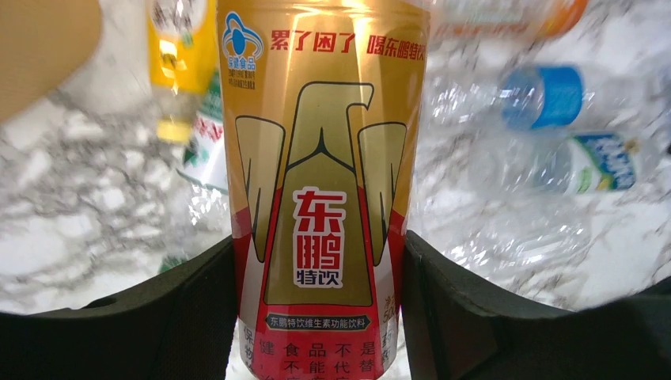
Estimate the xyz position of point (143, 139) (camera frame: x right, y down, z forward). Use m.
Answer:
(-0.187, -0.053, 0.328)

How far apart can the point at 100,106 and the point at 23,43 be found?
0.229 ft

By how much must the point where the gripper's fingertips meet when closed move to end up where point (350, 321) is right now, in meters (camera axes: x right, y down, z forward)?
(0.011, 0.023, -0.036)

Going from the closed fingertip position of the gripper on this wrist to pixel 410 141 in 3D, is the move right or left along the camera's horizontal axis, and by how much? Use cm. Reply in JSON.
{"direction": "right", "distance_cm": 2.9}

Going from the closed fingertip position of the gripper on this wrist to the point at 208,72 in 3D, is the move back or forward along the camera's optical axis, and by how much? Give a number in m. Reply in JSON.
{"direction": "forward", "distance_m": 0.142}

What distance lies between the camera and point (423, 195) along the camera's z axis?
0.363 meters

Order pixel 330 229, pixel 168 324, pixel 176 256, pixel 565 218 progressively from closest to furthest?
pixel 168 324
pixel 330 229
pixel 176 256
pixel 565 218

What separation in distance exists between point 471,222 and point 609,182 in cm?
12.8

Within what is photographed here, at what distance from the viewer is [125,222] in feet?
1.100

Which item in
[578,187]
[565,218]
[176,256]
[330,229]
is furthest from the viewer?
[565,218]

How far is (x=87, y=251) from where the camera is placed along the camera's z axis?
1.098 ft

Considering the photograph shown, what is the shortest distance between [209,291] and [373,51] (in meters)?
0.078

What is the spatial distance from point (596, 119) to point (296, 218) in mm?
410

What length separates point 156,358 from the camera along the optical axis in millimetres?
68

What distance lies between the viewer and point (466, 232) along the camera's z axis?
0.373m

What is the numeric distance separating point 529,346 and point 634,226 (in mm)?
465

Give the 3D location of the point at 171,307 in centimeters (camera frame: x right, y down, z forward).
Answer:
(-3.7, 2.5, 7.5)

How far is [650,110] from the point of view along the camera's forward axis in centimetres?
37.6

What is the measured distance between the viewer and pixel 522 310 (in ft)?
0.210

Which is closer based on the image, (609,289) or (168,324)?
(168,324)

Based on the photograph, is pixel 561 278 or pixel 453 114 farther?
pixel 561 278

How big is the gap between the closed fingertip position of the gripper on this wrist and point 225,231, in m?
0.225

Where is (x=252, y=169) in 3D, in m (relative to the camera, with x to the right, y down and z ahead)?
(-0.025, -0.007, 0.098)

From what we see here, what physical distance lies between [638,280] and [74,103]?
0.637 m

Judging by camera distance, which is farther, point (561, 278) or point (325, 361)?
point (561, 278)

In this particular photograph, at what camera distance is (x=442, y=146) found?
358 millimetres

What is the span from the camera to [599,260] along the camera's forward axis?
0.394 meters
